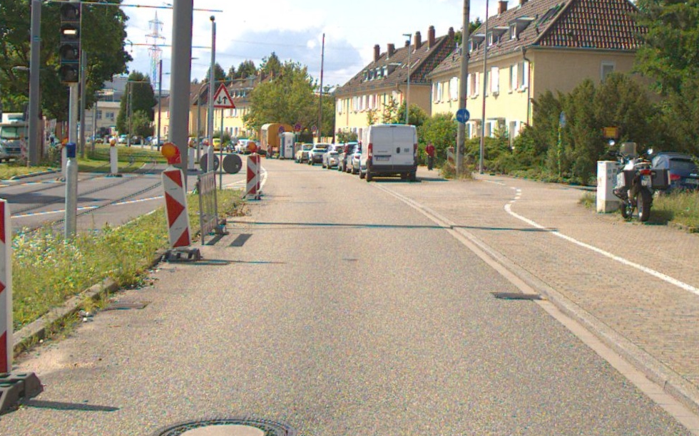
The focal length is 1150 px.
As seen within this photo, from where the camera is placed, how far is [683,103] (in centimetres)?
4758

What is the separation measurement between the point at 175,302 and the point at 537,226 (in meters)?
11.6

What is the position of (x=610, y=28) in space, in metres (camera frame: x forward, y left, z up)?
(58.18, -13.37, 9.23)

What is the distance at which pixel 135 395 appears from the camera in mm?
7186

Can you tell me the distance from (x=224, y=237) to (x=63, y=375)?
11.6 meters

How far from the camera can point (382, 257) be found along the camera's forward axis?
15.7 meters

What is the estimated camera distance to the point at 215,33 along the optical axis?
31.3 m

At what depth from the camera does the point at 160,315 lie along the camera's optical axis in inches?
416

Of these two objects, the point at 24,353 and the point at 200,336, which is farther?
the point at 200,336

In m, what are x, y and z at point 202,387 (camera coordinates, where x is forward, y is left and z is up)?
(7.39, 0.93, -1.01)

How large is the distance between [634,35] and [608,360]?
157 feet

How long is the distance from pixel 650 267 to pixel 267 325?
21.5 feet

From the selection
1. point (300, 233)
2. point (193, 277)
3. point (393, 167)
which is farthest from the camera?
point (393, 167)

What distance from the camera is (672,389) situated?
7404 mm

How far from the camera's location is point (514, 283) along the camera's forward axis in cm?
1292

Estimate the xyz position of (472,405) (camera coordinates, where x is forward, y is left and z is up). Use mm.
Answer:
(6941, -734, -1061)

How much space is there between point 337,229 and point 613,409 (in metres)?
14.4

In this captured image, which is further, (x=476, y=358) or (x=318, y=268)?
(x=318, y=268)

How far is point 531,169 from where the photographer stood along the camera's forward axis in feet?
168

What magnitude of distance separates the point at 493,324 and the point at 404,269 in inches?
169

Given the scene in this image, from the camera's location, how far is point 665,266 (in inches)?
575

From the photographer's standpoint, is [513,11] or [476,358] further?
[513,11]

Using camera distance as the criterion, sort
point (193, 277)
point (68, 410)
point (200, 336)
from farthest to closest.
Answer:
point (193, 277) → point (200, 336) → point (68, 410)
